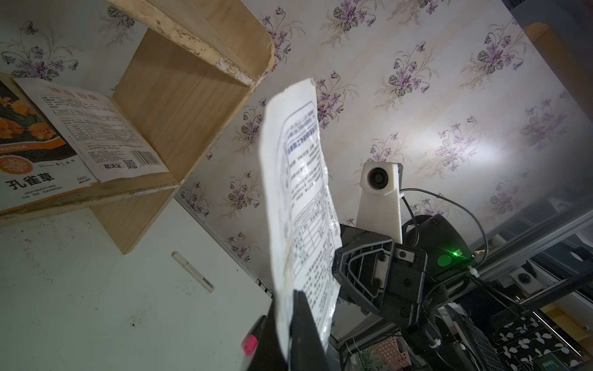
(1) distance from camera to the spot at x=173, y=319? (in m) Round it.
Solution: Maybe 0.42 m.
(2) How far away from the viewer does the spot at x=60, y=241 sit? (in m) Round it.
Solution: The camera is 0.37 m from the spot at x=60, y=241.
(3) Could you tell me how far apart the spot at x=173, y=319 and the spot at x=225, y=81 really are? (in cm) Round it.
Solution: Around 44 cm, point to point.
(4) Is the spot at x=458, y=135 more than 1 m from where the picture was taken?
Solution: No
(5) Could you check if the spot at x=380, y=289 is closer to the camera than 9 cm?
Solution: No
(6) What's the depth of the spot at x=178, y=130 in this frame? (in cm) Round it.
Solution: I'd say 35 cm.
